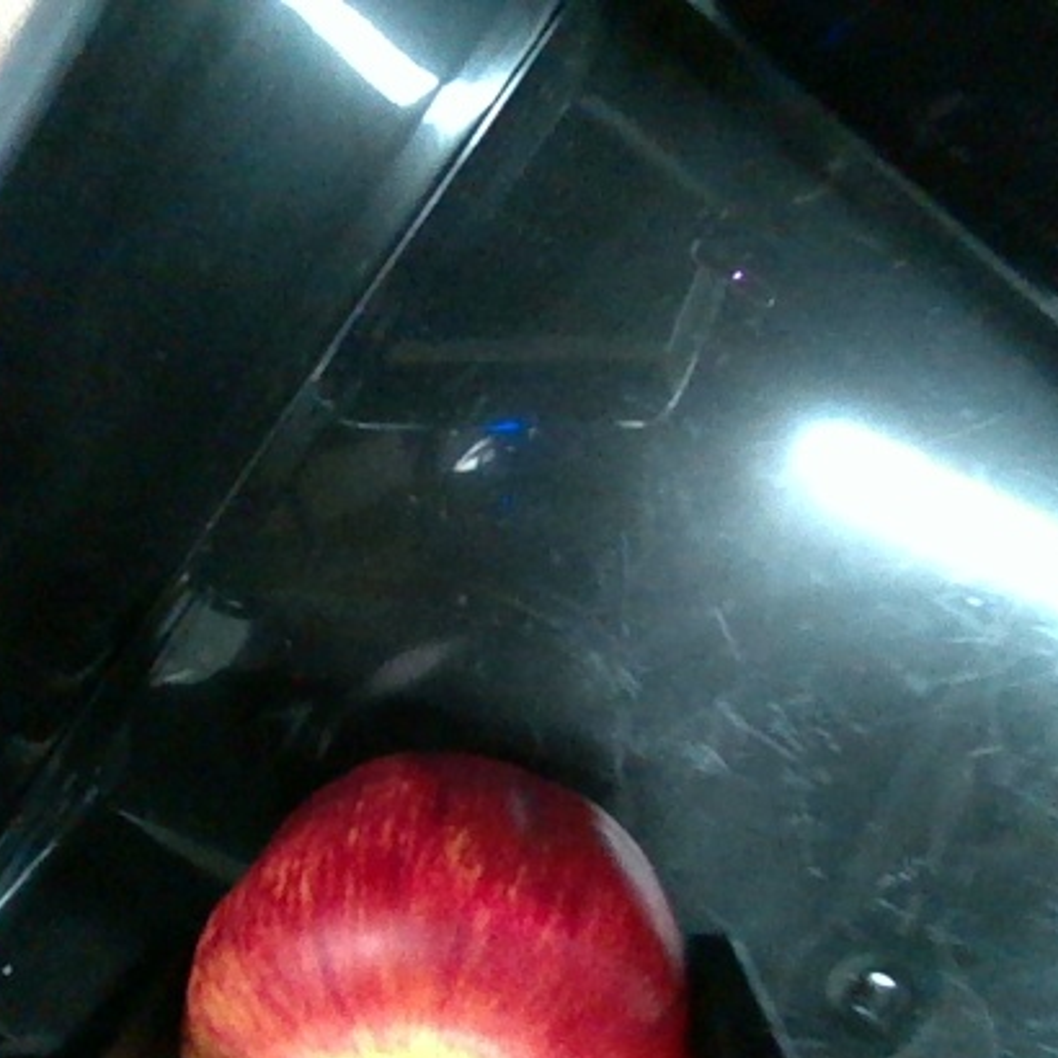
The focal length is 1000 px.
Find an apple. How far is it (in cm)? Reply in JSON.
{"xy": [439, 1005], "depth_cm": 11.5}
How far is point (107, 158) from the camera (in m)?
0.074
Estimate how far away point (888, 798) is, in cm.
17.9
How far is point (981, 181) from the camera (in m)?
0.145
